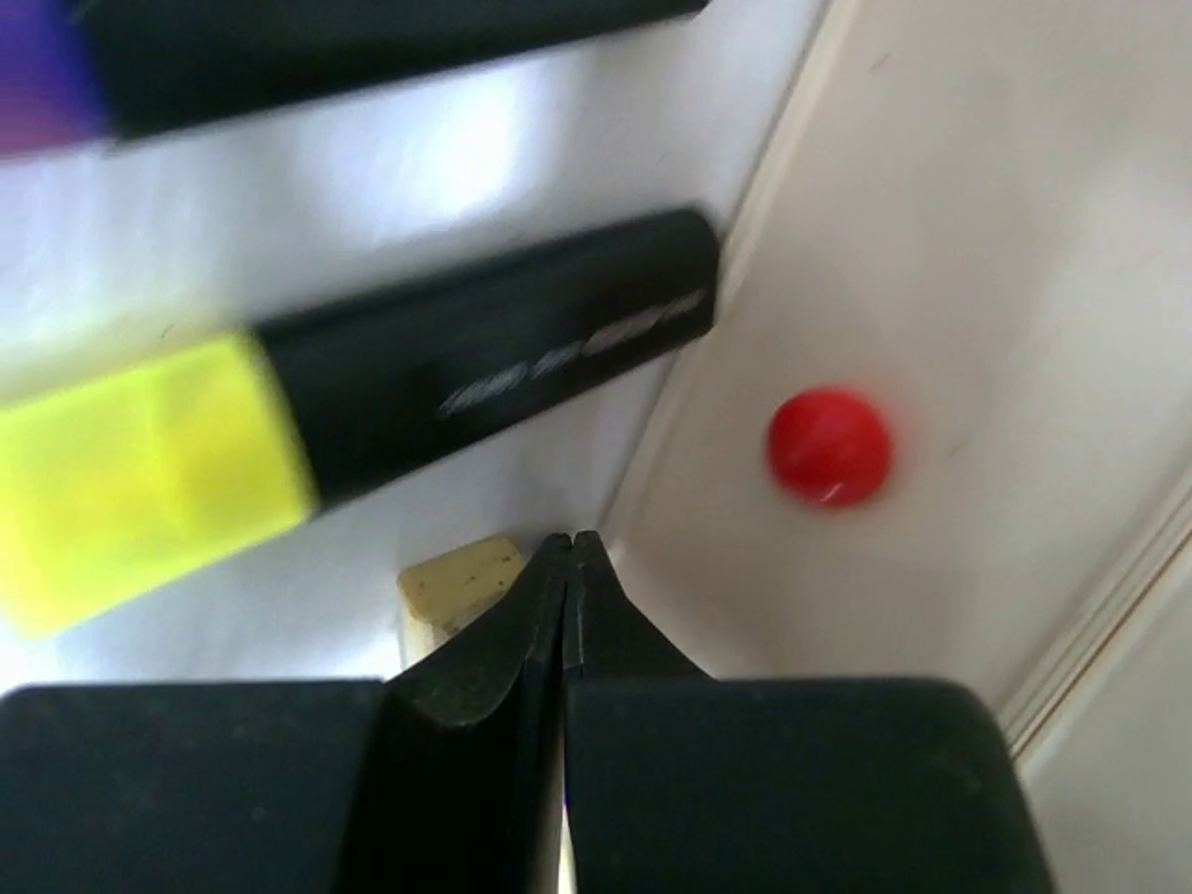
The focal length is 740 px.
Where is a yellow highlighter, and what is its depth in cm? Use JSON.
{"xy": [151, 470], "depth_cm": 7.8}
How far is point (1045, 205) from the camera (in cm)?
9.5
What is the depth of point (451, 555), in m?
0.132
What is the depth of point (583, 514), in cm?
15.0
